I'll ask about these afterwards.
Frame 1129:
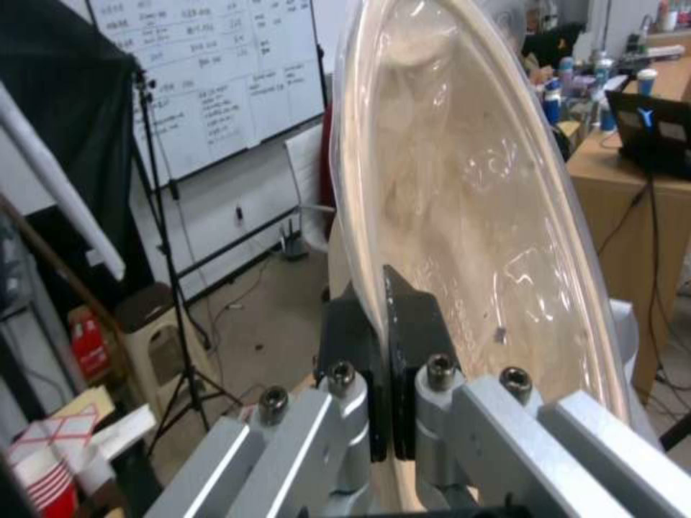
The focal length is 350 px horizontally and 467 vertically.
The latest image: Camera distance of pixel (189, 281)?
about 260 cm
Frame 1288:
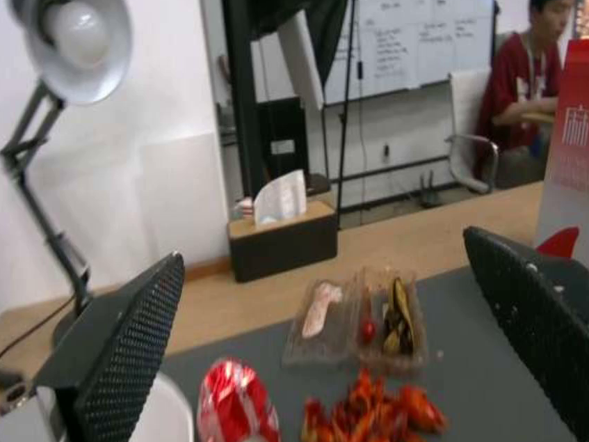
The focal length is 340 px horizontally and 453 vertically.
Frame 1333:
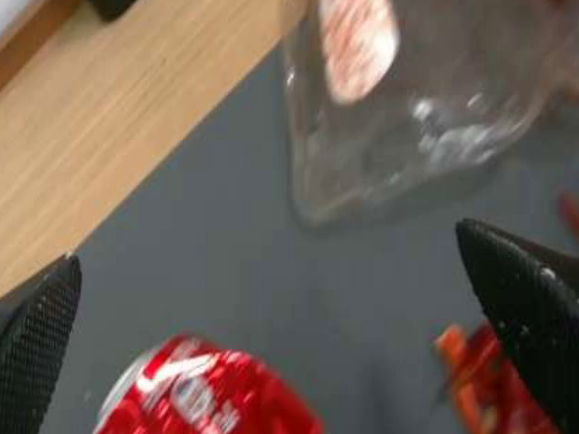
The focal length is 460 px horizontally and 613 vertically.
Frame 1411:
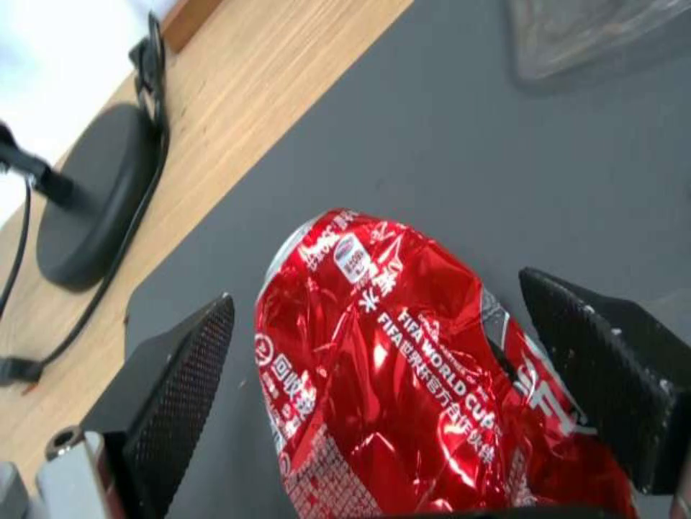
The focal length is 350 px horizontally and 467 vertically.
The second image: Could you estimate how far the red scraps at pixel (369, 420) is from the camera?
about 37 cm
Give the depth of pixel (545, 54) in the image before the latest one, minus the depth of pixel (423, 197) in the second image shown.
-279 cm
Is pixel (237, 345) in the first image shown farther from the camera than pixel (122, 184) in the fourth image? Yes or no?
yes
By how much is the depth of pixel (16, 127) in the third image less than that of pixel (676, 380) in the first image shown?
123 cm
